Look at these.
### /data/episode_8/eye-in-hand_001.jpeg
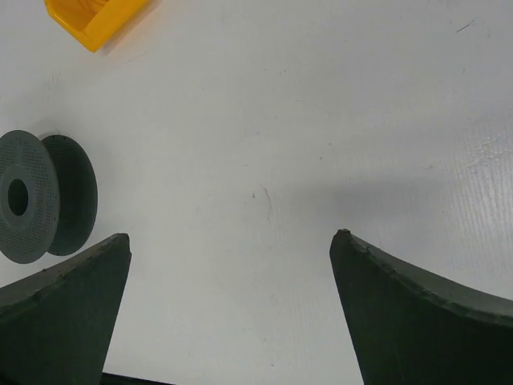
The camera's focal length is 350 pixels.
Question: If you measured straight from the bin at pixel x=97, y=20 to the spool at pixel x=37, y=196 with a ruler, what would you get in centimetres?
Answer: ~25.5 cm

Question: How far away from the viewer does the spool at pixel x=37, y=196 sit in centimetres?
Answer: ~46.2 cm

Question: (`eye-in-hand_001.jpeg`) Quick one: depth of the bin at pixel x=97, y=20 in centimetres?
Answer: ~42.7 cm

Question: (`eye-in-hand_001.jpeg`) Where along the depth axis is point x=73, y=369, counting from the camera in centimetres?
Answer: ~9.1 cm

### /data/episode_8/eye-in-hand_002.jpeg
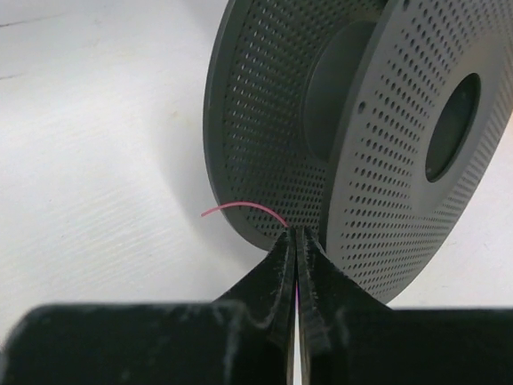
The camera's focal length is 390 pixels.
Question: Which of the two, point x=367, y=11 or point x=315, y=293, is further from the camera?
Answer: point x=367, y=11

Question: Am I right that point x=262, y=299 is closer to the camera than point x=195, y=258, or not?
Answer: yes

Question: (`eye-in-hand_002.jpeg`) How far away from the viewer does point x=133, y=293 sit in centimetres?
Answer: ~23.2 cm

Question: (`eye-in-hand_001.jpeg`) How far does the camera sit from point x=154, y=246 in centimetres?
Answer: ~45.8 cm

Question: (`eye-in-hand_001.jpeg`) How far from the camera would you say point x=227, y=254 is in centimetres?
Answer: ~40.9 cm

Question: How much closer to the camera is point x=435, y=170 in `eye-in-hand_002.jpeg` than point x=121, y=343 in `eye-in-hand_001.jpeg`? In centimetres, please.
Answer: 30.7 cm

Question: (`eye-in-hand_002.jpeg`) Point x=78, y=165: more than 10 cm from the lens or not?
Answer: yes

